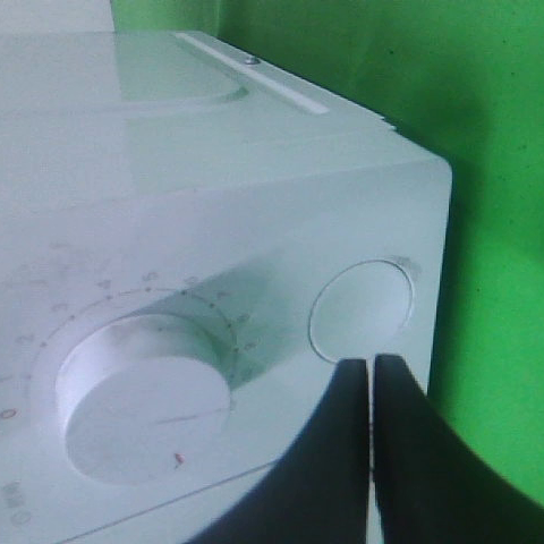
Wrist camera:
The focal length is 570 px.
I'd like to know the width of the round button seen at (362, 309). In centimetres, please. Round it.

About 3 centimetres across.

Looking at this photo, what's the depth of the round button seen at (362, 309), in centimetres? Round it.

Roughly 16 centimetres from the viewpoint.

